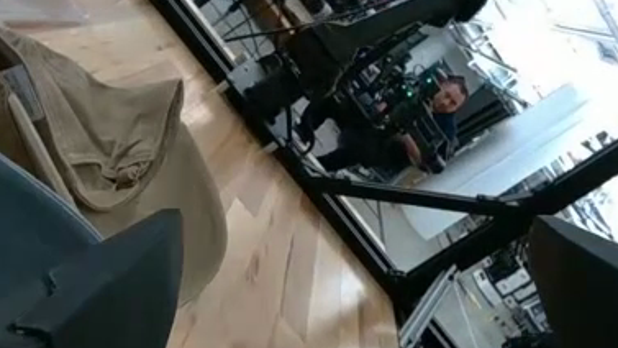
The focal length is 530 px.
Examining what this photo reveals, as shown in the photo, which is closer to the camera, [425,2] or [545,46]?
[425,2]

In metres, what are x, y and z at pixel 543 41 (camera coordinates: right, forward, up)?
(2.092, 4.594, 1.178)

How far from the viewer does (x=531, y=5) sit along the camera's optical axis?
452.4 centimetres

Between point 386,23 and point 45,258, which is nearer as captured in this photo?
point 45,258

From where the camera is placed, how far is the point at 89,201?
0.332 metres

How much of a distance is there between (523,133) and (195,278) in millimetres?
4062

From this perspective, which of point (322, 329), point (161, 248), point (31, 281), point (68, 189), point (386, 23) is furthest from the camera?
point (386, 23)

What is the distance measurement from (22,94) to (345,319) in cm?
37.4

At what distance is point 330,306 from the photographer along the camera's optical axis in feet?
1.807

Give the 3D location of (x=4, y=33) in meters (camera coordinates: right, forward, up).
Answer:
(-0.199, 0.348, 0.092)

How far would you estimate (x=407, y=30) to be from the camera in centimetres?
75.1

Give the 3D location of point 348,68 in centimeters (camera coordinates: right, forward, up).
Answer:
(5.7, 75.6, 15.2)

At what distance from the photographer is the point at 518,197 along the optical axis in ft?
2.483

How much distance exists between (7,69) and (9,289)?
0.542 ft

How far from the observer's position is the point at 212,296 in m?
0.387

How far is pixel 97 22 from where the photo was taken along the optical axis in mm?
561

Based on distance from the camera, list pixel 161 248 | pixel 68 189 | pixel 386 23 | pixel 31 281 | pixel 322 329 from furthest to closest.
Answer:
1. pixel 386 23
2. pixel 322 329
3. pixel 68 189
4. pixel 31 281
5. pixel 161 248

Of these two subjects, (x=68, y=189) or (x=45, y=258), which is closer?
(x=45, y=258)

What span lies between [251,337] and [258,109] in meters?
0.462

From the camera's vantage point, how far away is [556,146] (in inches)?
156.63

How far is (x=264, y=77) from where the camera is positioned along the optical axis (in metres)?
0.798

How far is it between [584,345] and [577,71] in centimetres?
504.2
